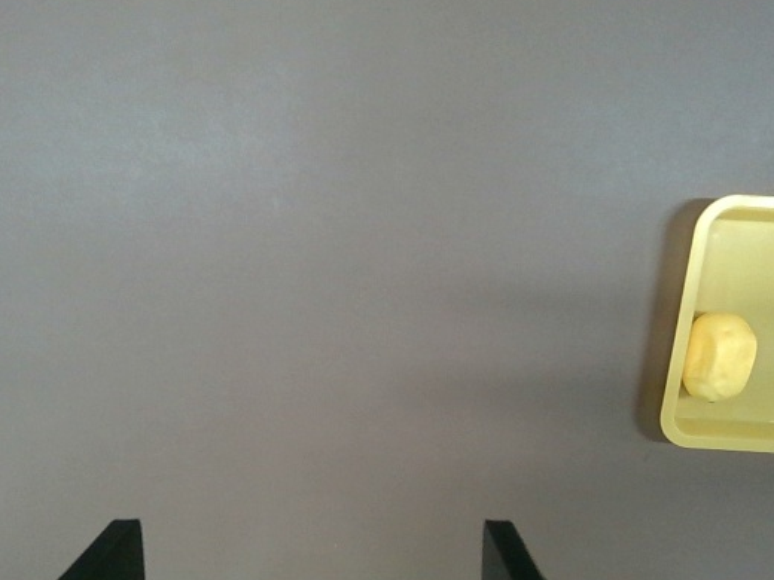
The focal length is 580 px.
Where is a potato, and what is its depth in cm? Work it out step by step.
Location: (719, 356)
Endpoints: (711, 402), (729, 314)
Apparent span = √((729 − 711)² + (402 − 314)²) = 90 px
Actual span ≈ 8.9 cm
Distance = focal length × actual span ÷ apparent span = 580 × 8.9 ÷ 90 = 57.4 cm
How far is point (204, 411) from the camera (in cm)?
64.0
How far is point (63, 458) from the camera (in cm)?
66.0
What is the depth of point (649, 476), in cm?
63.6
